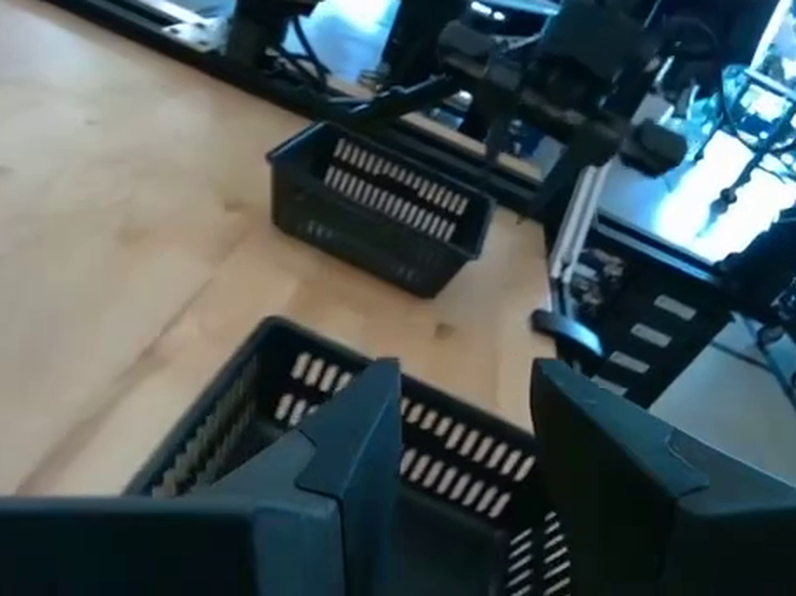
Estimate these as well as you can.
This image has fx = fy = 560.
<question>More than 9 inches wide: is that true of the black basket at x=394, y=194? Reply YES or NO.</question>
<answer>NO</answer>
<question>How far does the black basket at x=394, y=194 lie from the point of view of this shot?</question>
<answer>48 centimetres</answer>
